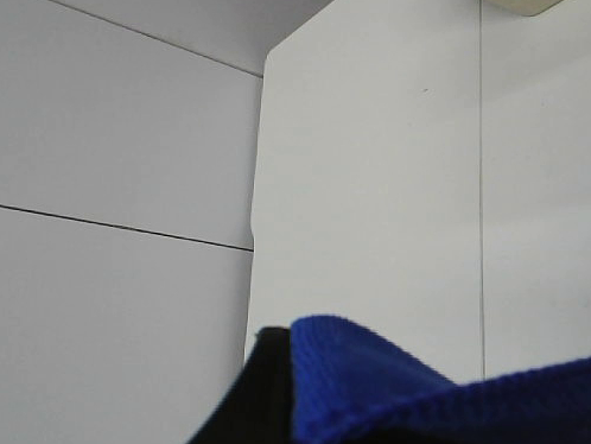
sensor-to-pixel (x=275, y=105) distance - 124.1 centimetres
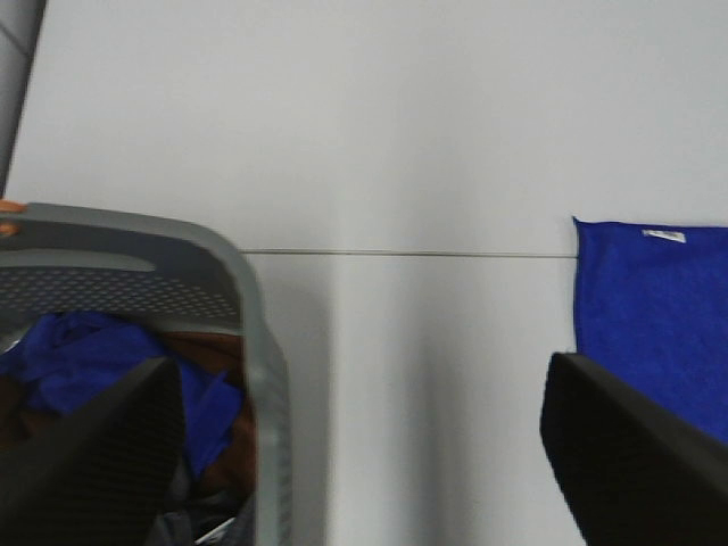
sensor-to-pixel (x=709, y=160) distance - 48.2 centimetres
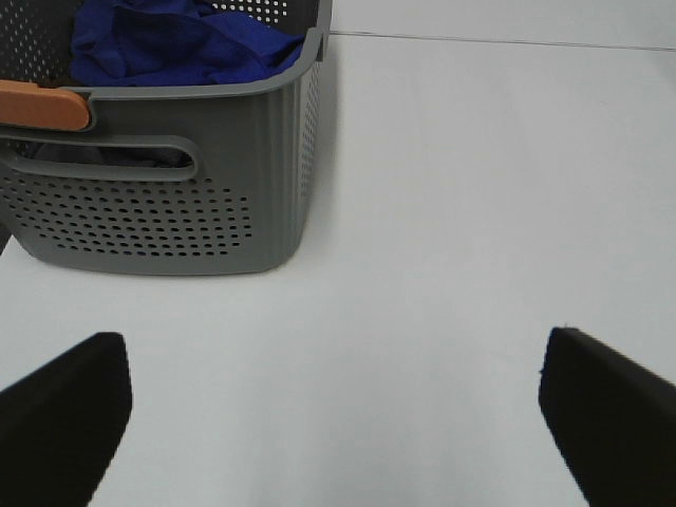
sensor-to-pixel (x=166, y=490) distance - 33.0 centimetres
